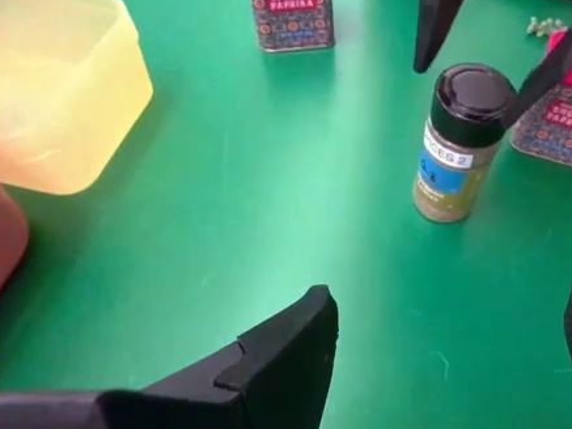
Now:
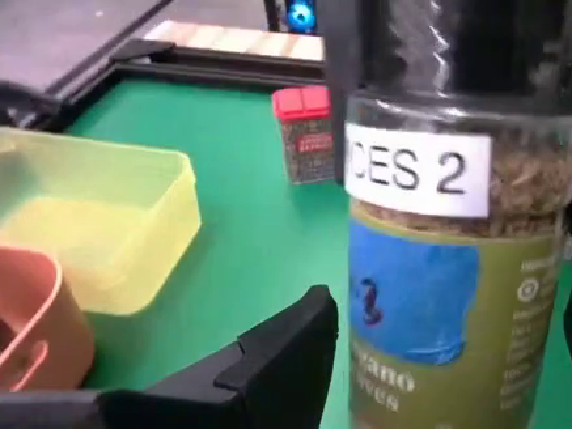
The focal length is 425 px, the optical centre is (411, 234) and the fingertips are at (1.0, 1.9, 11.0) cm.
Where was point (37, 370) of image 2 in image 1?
out of view
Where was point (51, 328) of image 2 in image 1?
out of view
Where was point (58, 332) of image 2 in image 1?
out of view
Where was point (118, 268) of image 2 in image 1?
[45, 137]
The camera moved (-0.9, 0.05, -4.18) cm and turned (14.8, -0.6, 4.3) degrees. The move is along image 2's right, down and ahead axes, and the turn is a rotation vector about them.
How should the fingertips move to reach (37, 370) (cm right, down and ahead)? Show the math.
Match in image 1: out of view, so can't triangulate
Estimated depth: about 23.3 cm
Right of the camera: about -20.8 cm
Down from the camera: about 7.6 cm
From the fingertips = (right, down, depth) - fingertips = (-20.8, 7.6, 23.3) - (1.0, 1.9, 11.0) = (-21.8, 5.7, 12.3) cm
If I closed now, would that point be between the fingertips? no
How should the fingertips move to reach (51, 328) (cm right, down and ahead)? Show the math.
Match in image 1: out of view, so can't triangulate
Estimated depth: about 23.6 cm
Right of the camera: about -20.2 cm
Down from the camera: about 5.3 cm
From the fingertips = (right, down, depth) - fingertips = (-20.2, 5.3, 23.6) - (1.0, 1.9, 11.0) = (-21.2, 3.4, 12.6) cm
If I closed now, would that point be between the fingertips? no
